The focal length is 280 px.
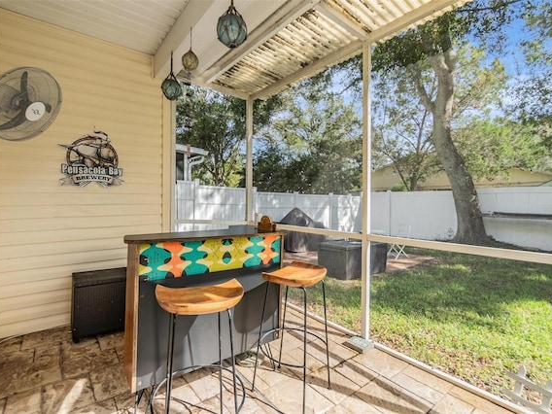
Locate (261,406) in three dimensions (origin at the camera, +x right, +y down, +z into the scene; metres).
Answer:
(-0.09, 1.30, 1.83)

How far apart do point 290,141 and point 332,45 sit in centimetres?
120

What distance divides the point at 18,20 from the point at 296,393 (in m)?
4.05

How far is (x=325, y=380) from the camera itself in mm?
2113

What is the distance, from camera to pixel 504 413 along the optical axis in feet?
6.01

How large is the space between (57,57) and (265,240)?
284 cm

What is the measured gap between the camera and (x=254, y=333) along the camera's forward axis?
2323 mm

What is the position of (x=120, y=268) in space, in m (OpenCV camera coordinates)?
(-1.67, 0.66, 2.96)

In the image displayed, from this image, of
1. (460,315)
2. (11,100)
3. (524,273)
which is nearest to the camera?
(11,100)

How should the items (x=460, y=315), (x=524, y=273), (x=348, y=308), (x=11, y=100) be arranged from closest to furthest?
(x=11, y=100) < (x=524, y=273) < (x=460, y=315) < (x=348, y=308)

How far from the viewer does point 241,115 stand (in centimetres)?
416

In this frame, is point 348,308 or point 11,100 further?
point 348,308

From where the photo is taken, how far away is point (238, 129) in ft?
13.7

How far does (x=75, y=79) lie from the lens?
288cm

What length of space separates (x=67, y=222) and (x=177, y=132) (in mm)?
1680

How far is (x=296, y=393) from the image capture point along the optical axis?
1967 mm

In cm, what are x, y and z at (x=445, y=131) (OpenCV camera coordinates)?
(137, -61, 233)

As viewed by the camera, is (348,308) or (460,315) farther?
(348,308)

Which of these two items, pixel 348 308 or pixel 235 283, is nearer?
pixel 235 283

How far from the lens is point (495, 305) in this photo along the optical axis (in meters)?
2.25

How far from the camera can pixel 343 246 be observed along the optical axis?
10.2 ft

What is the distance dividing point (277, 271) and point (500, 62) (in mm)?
2204

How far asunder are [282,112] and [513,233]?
2807 millimetres
